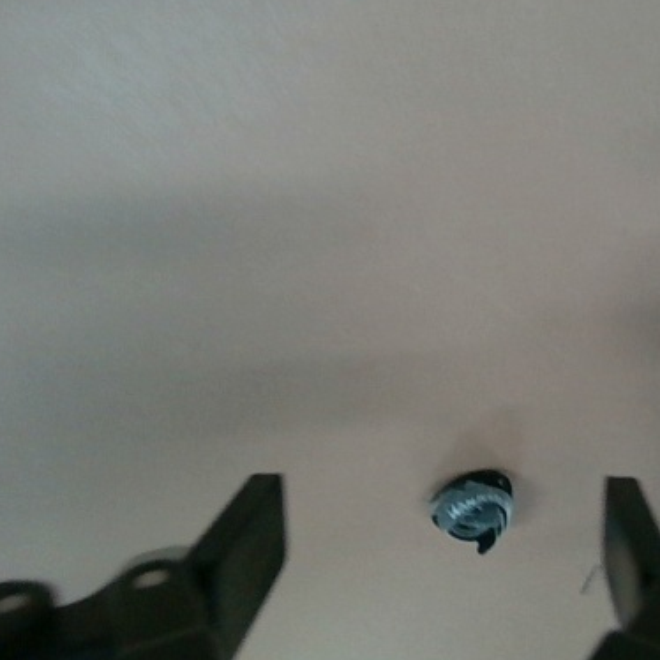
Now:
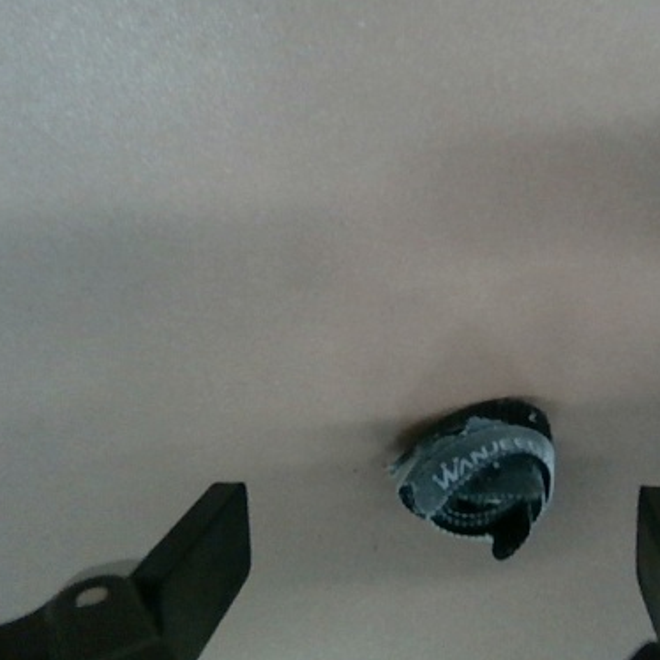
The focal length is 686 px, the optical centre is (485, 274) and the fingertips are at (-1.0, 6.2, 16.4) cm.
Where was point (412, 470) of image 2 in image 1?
[437, 506]
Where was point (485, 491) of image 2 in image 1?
[473, 521]
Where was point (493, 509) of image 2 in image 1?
[477, 529]
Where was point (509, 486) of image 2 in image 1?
[485, 519]
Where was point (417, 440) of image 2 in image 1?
[440, 489]
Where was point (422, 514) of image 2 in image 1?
[442, 529]
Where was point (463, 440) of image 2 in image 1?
[463, 493]
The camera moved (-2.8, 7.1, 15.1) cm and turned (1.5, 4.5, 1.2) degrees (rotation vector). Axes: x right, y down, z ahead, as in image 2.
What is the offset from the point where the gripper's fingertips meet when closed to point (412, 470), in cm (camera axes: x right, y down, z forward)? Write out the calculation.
Match in image 1: (437, 506)
Lens distortion: small
With the camera's turn undone = (437, 506) rotated by (-1.5, -4.5, -1.2) degrees = (387, 530)
Parallax in y = 530 - 470 = 60 px
Pixels from centre = 530 - 274 = 256 px
Depth = (focal length * move down - pixels from centre * move ahead) / parallax = (686 * 7.1 - 256 * 15.1) / 60 = (4870.6 - 3865.6) / 60 = 1005 / 60 = 16.8 cm
Right of the camera = (x - centre x) * depth / focal length = (412 - 485) * 16.8 / 686 = -1.8 cm
Down from the camera = (y - centre y) * depth / focal length = (470 - 274) * 16.8 / 686 = 4.8 cm
Offset = (right, down, depth) - fingertips = (-1.8, 4.8, 16.8) - (-1.0, 6.2, 16.4) = (-0.8, -1.4, 0.4) cm
Between the fingers? maybe
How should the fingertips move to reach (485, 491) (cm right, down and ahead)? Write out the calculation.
Match in image 1: (473, 521)
Lens distortion: small
With the camera's turn undone = (473, 521) rotated by (-1.5, -4.5, -1.2) degrees = (424, 543)
Parallax in x = 424 - 485 = -61 px
Pixels from centre = 424 - 485 = -61 px
Depth = (focal length * move right - pixels from centre * move ahead) / parallax = (686 * (-2.8) - (-61) * 15.1) / (-61) = (-1920.8 - (-921.1)) / (-61) = -999.7 / (-61) = 16.4 cm
Right of the camera = (x - centre x) * depth / focal length = (485 - 485) * 16.4 / 686 = 0.0 cm
Down from the camera = (y - centre y) * depth / focal length = (491 - 274) * 16.4 / 686 = 5.2 cm
Offset = (right, down, depth) - fingertips = (0.0, 5.2, 16.4) - (-1.0, 6.2, 16.4) = (1.0, -1.0, 0.0) cm
Between the fingers? yes
